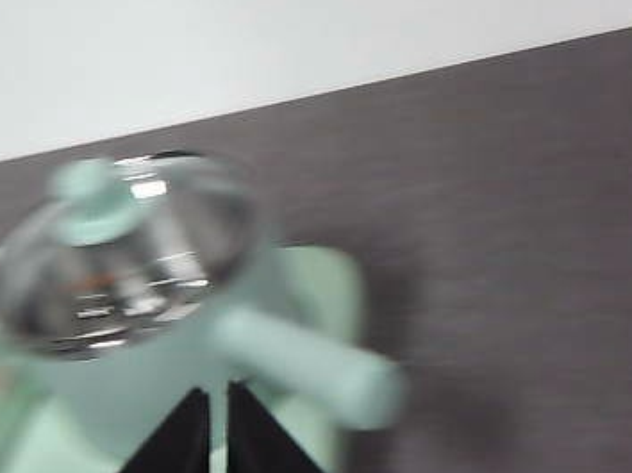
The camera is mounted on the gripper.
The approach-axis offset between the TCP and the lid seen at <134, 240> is 27.4 centimeters.
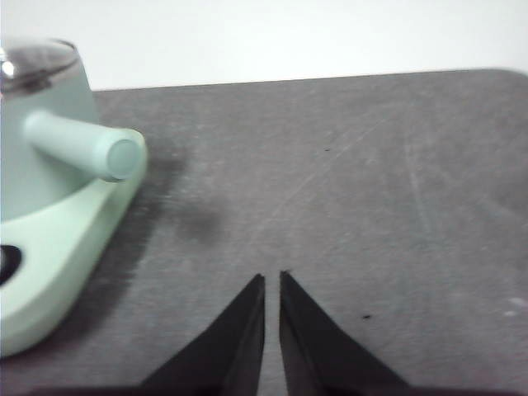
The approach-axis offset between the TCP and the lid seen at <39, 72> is 16.2 centimeters.
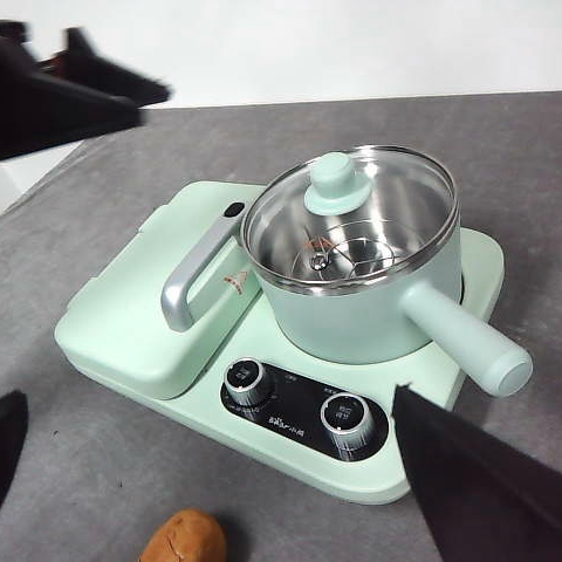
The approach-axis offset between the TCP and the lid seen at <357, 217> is 27.1 centimeters.
